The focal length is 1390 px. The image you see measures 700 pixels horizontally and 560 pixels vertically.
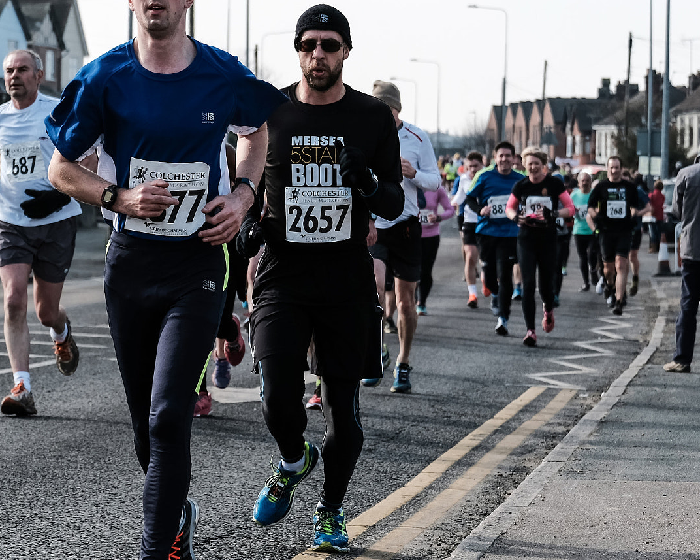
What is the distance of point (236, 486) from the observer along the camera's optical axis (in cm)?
664

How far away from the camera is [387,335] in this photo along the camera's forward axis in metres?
13.8

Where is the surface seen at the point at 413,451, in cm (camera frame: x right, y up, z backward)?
(35, -95, -771)

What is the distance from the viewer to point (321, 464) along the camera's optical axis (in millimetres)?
7529

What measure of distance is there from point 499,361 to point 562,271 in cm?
809

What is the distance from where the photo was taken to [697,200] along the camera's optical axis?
1100 cm

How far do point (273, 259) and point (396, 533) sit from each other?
1.28m

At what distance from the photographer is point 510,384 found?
420 inches

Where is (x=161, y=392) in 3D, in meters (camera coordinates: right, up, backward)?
(-0.59, -0.35, -4.38)

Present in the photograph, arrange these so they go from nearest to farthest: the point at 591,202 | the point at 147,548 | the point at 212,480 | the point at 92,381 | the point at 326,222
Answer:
the point at 147,548 < the point at 326,222 < the point at 212,480 < the point at 92,381 < the point at 591,202

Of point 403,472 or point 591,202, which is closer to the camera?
point 403,472

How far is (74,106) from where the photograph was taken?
14.8 feet

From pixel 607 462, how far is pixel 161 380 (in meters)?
3.28

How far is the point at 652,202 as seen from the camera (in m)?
26.9

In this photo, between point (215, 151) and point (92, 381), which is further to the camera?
point (92, 381)

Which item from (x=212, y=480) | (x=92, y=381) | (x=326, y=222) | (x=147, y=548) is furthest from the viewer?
(x=92, y=381)

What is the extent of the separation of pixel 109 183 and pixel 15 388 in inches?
175

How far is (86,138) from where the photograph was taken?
4500 millimetres

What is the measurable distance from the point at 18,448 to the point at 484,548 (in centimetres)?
332

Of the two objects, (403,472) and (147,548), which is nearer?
(147,548)

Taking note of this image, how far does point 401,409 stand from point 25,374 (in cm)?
244

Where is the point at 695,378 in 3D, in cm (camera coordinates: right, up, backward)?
(264, -75, -1066)

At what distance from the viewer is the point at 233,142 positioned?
16.1 metres
